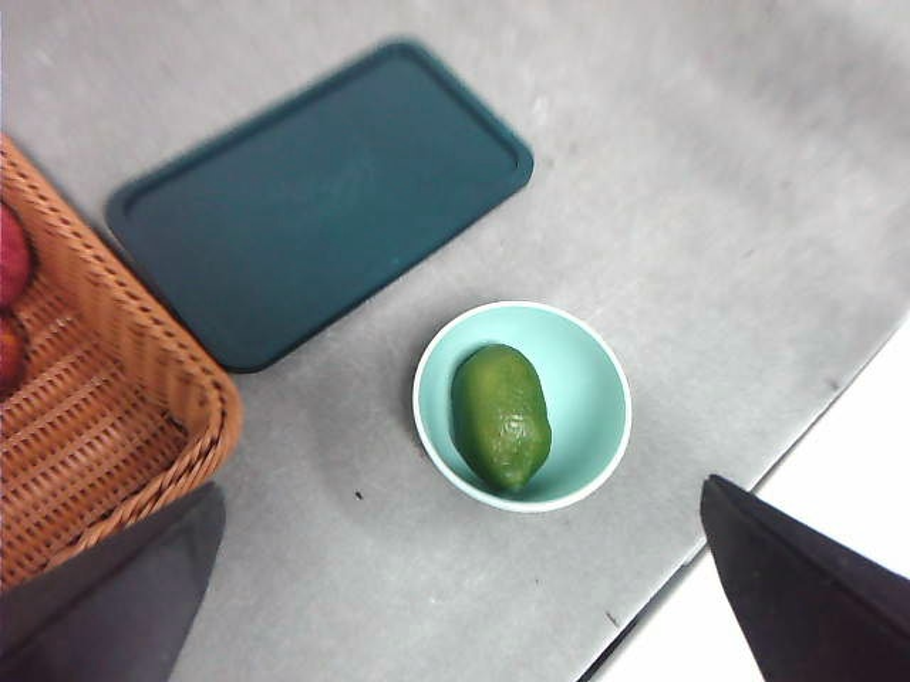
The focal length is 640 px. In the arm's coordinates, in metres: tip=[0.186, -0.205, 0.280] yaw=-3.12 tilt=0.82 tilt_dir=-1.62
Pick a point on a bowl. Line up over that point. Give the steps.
Bowl: pixel (586, 371)
Where the gripper would land: (438, 603)
Offset right in the image: about 0.086 m
Offset up in the image: about 0.123 m
Image right, in the arm's axes = (cos(yaw), sin(yaw)) = (cos(-3.12), sin(-3.12)) = (-1.000, -0.022)
Image up, in the arm's axes = (-sin(yaw), cos(yaw)) = (0.022, -1.000)
Move = offset right * image right + offset up * image up = 0.086 * (-1.000, -0.022) + 0.123 * (0.022, -1.000) = (-0.083, -0.125) m
Target = tip + move = (0.186, -0.205) + (-0.083, -0.125) = (0.103, -0.330) m
Length of the move = sqrt((-0.083)^2 + (-0.125)^2) = 0.150 m
Lined up before the move (within 0.02 m)? 0.150 >= 0.02, so no
